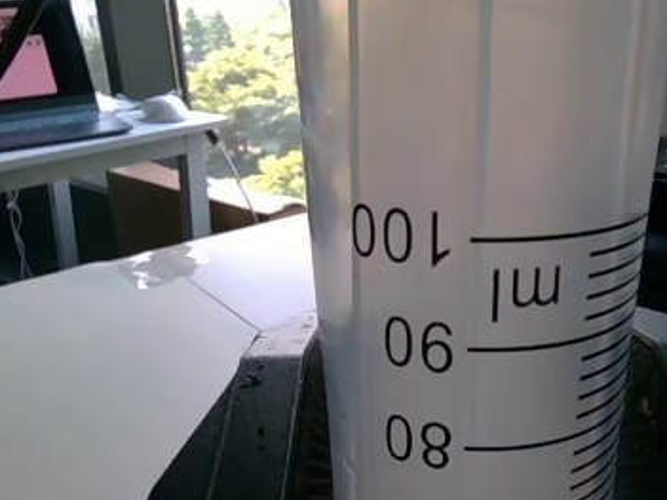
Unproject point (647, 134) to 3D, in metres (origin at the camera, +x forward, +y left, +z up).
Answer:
(0.066, -0.028, 0.010)

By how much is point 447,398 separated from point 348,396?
1.1 centimetres

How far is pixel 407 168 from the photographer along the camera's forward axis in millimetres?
63

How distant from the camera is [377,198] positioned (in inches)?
2.56

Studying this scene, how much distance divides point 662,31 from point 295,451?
0.159ft

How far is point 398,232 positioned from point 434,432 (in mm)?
19

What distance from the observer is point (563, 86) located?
6.1 centimetres

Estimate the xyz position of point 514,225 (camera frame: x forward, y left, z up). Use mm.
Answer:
(63, -15, 2)

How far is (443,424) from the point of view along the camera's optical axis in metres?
0.068

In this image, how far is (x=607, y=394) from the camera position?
70mm

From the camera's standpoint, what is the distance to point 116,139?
110.2cm

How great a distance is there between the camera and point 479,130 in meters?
0.061

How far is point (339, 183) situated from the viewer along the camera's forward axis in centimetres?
6.8

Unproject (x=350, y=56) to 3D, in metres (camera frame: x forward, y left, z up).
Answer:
(0.064, -0.002, 0.016)

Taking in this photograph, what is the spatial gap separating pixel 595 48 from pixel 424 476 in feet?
0.134

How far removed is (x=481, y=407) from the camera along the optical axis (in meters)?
0.067
